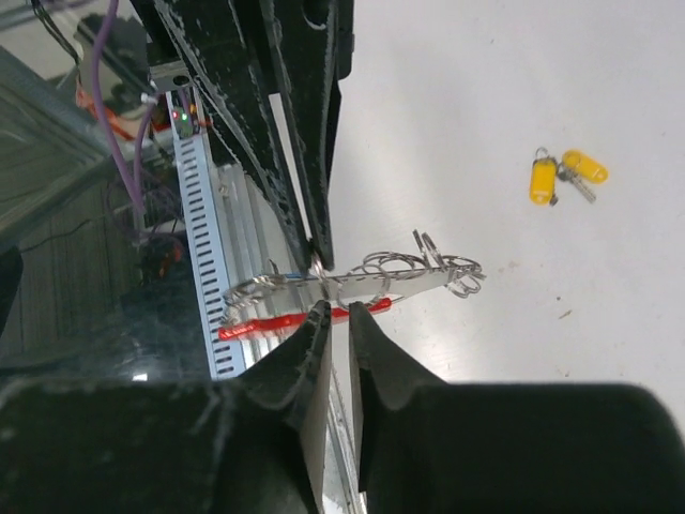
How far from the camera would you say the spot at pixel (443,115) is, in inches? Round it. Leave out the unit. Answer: 18
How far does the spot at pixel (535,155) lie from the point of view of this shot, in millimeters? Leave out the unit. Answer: 443
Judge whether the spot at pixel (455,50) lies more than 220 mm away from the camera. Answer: yes
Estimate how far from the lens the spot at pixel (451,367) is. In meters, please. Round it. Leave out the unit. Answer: 0.40
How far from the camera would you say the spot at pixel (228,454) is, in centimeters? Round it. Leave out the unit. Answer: 4
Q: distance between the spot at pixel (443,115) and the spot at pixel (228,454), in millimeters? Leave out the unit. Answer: 482
